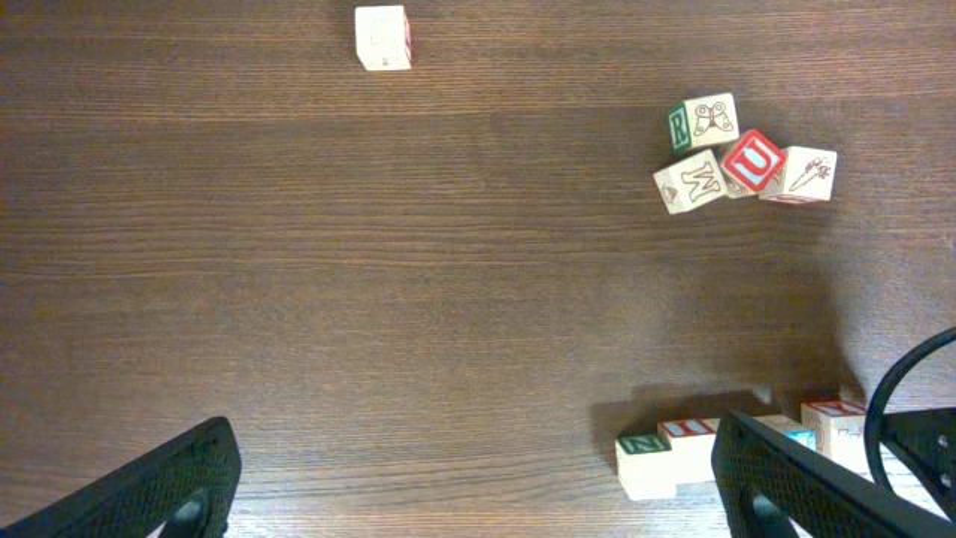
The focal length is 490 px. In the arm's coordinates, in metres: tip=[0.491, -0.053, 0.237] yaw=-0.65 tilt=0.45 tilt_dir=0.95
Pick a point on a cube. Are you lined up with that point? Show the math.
Cube: pixel (383, 32)
Going straight down, the gripper lands at: (480, 316)
Error right in the image ≈ -0.064 m
Error up in the image ≈ 0.180 m
Image right, in the arm's axes = (cos(yaw), sin(yaw)) = (cos(-0.65), sin(-0.65)) = (0.796, -0.605)
Image up, in the arm's axes = (-sin(yaw), cos(yaw)) = (0.605, 0.796)
Move = error right · image right + error up · image up = -0.064 · (0.796, -0.605) + 0.180 · (0.605, 0.796) = (0.058, 0.182) m
New position = tip + move = (0.491, -0.053) + (0.058, 0.182) = (0.549, 0.129) m
Distance to move = √(0.058² + 0.182²) = 0.191 m
Lined up (within 0.02 m)? 0.191 ≥ 0.02, so no
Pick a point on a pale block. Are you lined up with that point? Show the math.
Pale block: pixel (646, 464)
Going straight down, the gripper lands at: (480, 316)
Error right in the image ≈ 0.107 m
Error up in the image ≈ -0.091 m
Image right, in the arm's axes = (cos(yaw), sin(yaw)) = (cos(-0.65), sin(-0.65)) = (0.796, -0.605)
Image up, in the arm's axes = (-sin(yaw), cos(yaw)) = (0.605, 0.796)
Move = error right · image right + error up · image up = 0.107 · (0.796, -0.605) + (-0.091) · (0.605, 0.796) = (0.030, -0.137) m
New position = tip + move = (0.491, -0.053) + (0.030, -0.137) = (0.521, -0.190) m
Distance to move = √(0.030² + (-0.137)²) = 0.140 m
Lined up (within 0.02 m)? 0.140 ≥ 0.02, so no
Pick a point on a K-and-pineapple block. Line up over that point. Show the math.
K-and-pineapple block: pixel (702, 118)
Going straight down, the gripper lands at: (480, 316)
Error right in the image ≈ 0.137 m
Error up in the image ≈ 0.129 m
Image right, in the arm's axes = (cos(yaw), sin(yaw)) = (cos(-0.65), sin(-0.65)) = (0.796, -0.605)
Image up, in the arm's axes = (-sin(yaw), cos(yaw)) = (0.605, 0.796)
Move = error right · image right + error up · image up = 0.137 · (0.796, -0.605) + 0.129 · (0.605, 0.796) = (0.187, 0.020) m
New position = tip + move = (0.491, -0.053) + (0.187, 0.020) = (0.678, -0.033) m
Distance to move = √(0.187² + 0.020²) = 0.188 m
Lined up already (within 0.02 m)? 0.188 ≥ 0.02, so no
